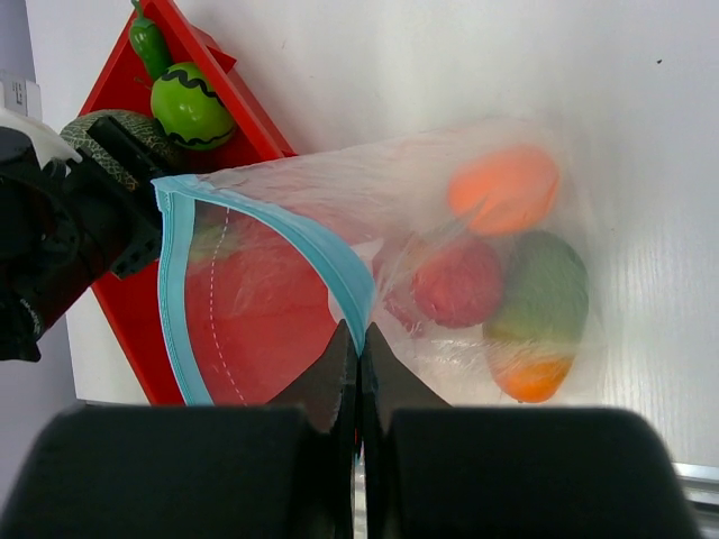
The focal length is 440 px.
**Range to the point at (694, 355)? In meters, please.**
Approximately 0.300 m

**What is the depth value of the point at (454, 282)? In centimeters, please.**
Approximately 33.1 cm

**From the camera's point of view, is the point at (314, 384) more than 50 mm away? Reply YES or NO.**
YES

